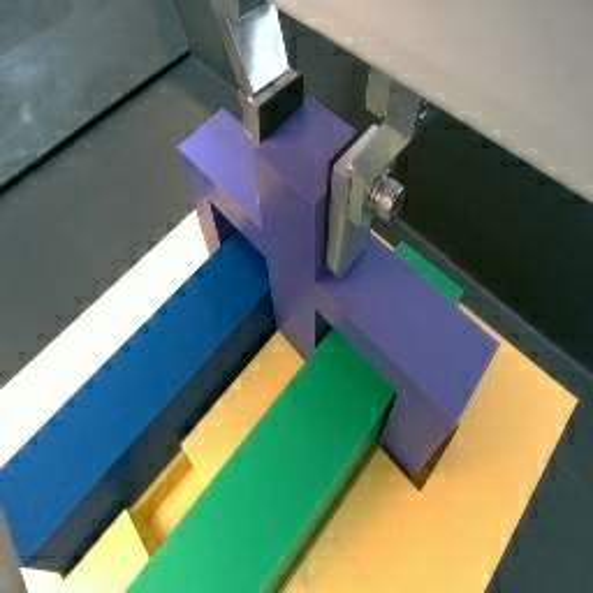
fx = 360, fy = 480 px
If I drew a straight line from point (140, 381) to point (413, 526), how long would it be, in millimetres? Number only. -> 133
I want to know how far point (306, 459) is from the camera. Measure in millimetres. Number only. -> 148
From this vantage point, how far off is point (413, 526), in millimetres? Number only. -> 157
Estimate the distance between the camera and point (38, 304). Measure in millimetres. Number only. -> 301
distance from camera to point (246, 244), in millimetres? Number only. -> 199
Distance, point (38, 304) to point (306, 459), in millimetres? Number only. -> 270
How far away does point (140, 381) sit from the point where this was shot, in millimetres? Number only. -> 170
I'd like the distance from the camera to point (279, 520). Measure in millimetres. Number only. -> 139
